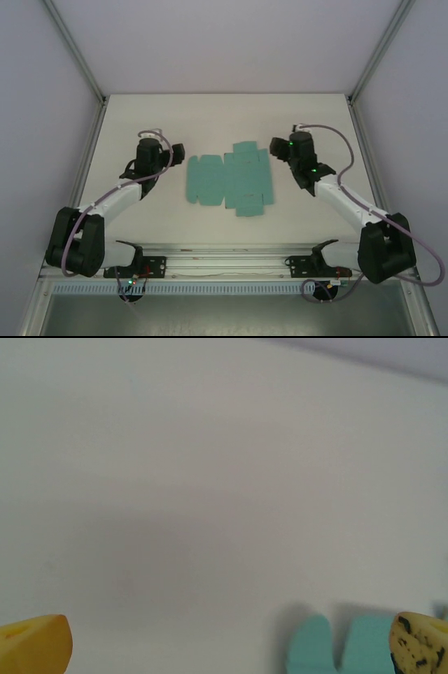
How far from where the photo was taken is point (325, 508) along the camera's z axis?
0.945 ft

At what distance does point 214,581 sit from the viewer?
0.230m

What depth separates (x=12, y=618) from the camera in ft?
0.625

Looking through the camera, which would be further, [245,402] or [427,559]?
[245,402]

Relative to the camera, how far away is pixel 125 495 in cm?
25.1

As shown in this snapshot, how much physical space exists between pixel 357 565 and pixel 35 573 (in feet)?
0.792

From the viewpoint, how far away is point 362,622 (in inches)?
9.38

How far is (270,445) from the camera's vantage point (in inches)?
12.37

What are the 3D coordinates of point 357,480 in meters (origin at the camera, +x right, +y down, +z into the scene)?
(0.134, -0.026, 0.317)

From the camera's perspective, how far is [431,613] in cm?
25.5

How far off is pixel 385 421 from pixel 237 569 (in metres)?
0.272

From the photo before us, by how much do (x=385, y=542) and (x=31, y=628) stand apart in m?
0.282

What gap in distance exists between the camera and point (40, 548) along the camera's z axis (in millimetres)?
215

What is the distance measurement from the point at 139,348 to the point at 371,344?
29.4 cm

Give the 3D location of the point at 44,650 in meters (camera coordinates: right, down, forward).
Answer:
(-0.047, 0.038, 0.082)

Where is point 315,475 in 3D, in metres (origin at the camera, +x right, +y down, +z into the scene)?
(0.088, -0.029, 0.307)

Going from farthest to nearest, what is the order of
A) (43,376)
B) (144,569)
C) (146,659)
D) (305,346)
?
1. (305,346)
2. (43,376)
3. (144,569)
4. (146,659)

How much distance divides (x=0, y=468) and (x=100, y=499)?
3.05 inches

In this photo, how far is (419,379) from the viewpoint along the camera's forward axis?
447 millimetres

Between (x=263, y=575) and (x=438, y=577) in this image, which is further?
(x=438, y=577)

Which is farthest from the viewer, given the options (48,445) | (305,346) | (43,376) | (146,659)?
(305,346)

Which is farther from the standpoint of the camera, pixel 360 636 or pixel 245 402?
pixel 245 402

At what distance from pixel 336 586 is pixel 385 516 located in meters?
0.097
